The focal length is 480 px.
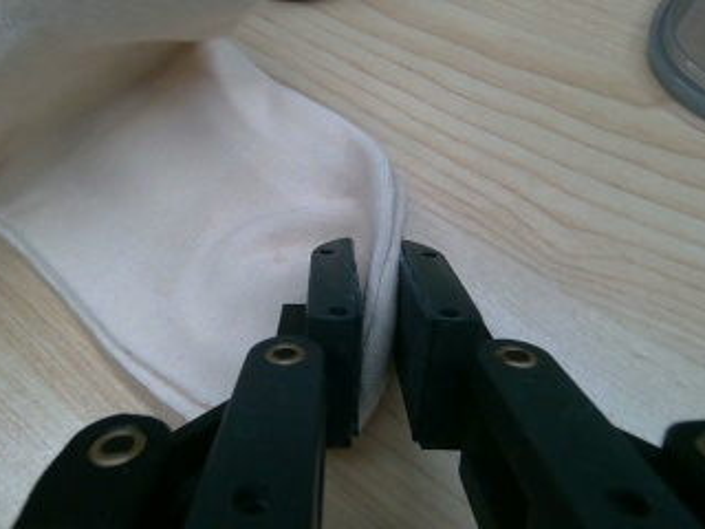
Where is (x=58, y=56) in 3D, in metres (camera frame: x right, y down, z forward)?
(-0.074, -0.052, 0.116)

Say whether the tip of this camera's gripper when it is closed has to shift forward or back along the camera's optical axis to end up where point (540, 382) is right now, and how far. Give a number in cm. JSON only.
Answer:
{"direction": "back", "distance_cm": 4.9}

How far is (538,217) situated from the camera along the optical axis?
130mm

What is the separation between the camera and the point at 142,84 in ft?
0.464

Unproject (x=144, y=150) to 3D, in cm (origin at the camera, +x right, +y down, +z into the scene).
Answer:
(-5.9, -3.2, 13.4)

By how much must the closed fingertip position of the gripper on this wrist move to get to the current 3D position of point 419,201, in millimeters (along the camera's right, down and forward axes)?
(14, -23, 18)

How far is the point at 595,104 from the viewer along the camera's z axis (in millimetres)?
149

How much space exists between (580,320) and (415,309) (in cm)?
5.8

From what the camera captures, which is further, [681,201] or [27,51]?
[681,201]

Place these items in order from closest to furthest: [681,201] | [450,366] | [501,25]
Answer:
[450,366], [681,201], [501,25]

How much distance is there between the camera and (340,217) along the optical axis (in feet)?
0.389

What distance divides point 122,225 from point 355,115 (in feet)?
0.246

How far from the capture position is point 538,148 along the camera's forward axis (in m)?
0.141

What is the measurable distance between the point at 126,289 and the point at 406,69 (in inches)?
4.34

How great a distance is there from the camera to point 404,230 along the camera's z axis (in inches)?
4.60

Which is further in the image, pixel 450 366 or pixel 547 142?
pixel 547 142

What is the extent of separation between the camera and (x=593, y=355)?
4.38 inches

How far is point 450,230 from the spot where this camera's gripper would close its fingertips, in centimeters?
3.0

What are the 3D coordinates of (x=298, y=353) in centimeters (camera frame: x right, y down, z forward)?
(-0.8, 1.2, 6.6)

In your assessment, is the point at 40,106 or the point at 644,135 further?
the point at 644,135

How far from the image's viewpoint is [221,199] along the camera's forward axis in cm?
12.1

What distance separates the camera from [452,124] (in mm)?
146

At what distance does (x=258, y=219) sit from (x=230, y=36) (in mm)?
85

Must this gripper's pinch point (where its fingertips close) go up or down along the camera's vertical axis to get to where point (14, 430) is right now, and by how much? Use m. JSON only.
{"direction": "down", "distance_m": 0.031}

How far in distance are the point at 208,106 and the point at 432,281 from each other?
9.5 centimetres

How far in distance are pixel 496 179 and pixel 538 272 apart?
30mm

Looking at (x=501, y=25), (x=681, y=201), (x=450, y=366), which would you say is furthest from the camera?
(x=501, y=25)
